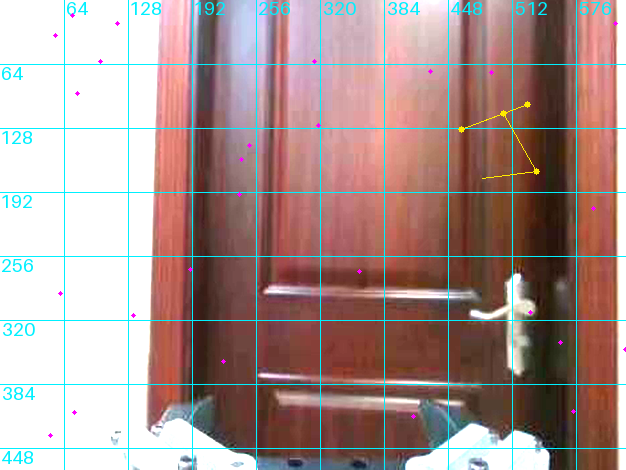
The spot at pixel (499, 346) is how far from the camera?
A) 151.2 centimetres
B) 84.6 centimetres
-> B
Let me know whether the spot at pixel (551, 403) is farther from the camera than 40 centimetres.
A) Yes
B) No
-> A
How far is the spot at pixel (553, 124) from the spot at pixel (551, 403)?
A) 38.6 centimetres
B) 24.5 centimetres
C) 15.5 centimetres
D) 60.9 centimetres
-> A
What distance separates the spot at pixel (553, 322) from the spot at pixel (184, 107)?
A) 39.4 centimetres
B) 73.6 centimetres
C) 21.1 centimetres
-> B
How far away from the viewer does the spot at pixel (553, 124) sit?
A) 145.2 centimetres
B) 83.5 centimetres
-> B
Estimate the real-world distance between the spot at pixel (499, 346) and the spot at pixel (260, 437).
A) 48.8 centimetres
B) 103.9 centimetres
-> A
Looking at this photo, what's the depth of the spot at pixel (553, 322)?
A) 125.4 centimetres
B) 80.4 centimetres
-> B
